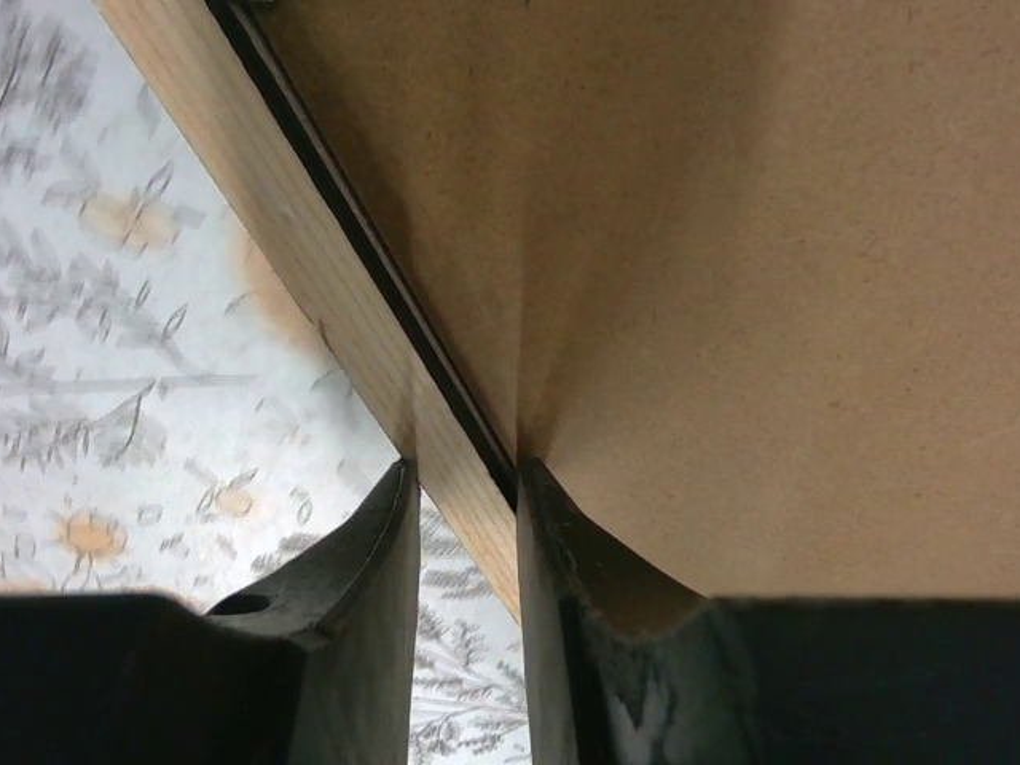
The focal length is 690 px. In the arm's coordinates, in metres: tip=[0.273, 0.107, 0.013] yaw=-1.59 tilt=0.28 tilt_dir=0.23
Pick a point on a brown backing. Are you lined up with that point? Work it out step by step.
Brown backing: pixel (827, 287)
Going straight down, the gripper lands at: (470, 475)
Error right in the image ≈ 0.067 m
Error up in the image ≈ 0.042 m
Image right, in the arm's axes = (cos(yaw), sin(yaw)) = (cos(-1.59), sin(-1.59)) = (-0.019, -1.000)
Image up, in the arm's axes = (-sin(yaw), cos(yaw)) = (1.000, -0.019)
Move = error right * image right + error up * image up = 0.067 * (-0.019, -1.000) + 0.042 * (1.000, -0.019) = (0.041, -0.068) m
Target = tip + move = (0.273, 0.107) + (0.041, -0.068) = (0.314, 0.039) m
Distance to move = sqrt(0.041^2 + (-0.068)^2) = 0.079 m
Lined up (within 0.02 m)? 0.079 >= 0.02, so no
